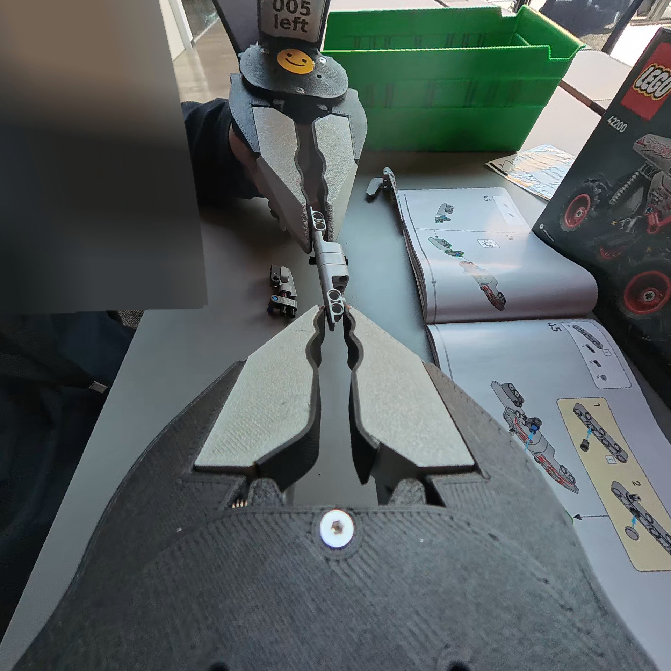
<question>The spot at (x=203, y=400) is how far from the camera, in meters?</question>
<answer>Somewhere near 0.080 meters.</answer>
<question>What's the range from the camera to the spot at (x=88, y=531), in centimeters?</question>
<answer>The depth is 15.5 centimeters.</answer>
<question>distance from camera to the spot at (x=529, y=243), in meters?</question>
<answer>0.261 meters, roughly.</answer>
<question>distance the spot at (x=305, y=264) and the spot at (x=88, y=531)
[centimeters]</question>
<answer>About 23.6 centimeters apart.</answer>
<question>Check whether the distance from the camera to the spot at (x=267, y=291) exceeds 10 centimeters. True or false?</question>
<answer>true</answer>
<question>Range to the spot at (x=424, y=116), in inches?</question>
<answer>It's roughly 13.6 inches from the lens.</answer>
